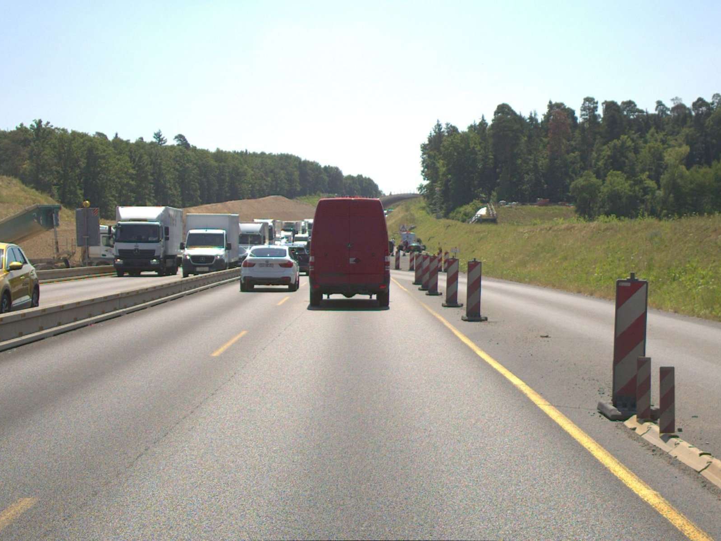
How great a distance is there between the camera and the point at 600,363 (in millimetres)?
20033

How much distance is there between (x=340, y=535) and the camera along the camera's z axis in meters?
8.24

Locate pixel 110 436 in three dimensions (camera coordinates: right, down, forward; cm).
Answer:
(-201, 132, 1239)

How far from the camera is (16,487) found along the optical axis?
9.82 meters

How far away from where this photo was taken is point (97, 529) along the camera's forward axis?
832 centimetres

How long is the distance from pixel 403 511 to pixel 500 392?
7.30 m

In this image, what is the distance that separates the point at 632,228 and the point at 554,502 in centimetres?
7067

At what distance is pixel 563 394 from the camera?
52.0ft

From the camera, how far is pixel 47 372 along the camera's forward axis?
60.3ft

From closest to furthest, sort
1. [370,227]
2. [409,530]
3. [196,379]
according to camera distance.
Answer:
[409,530] < [196,379] < [370,227]

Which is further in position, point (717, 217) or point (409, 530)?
point (717, 217)

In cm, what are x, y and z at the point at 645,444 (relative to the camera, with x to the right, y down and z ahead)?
(222, 134, 1200)

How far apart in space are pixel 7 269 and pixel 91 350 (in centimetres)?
633

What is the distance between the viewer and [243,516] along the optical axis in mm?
8681

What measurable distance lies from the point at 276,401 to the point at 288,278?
110 ft

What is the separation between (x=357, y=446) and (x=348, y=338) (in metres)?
13.3

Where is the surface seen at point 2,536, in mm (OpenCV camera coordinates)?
(-1892, 1396, 8165)

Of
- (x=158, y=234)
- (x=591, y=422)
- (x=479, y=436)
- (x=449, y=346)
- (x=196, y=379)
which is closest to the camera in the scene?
(x=479, y=436)

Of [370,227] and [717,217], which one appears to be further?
[717,217]

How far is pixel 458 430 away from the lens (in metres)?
12.9

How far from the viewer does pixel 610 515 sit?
8.84 meters

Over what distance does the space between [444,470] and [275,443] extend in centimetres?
183
